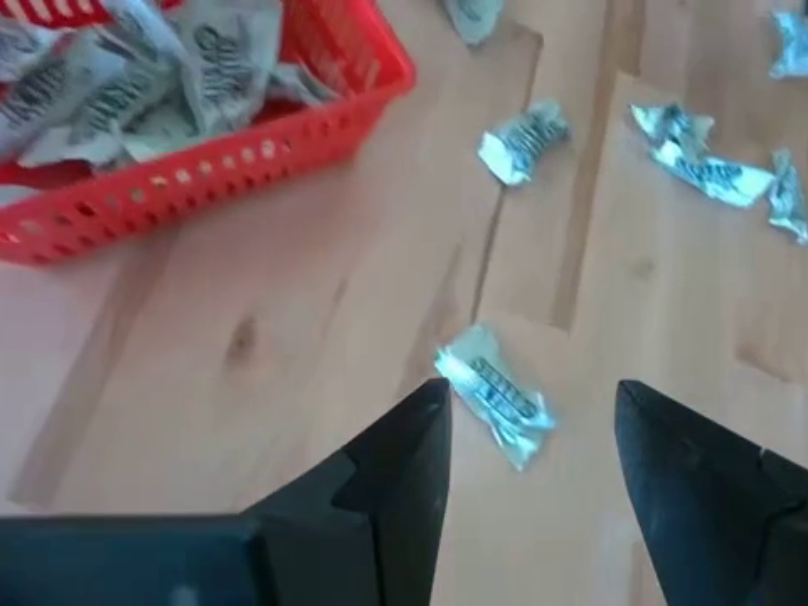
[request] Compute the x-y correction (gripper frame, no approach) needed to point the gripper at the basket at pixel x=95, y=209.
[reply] Left: 0.127 m / up: 0.028 m.
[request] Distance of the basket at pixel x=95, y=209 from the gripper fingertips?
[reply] Roughly 0.146 m.
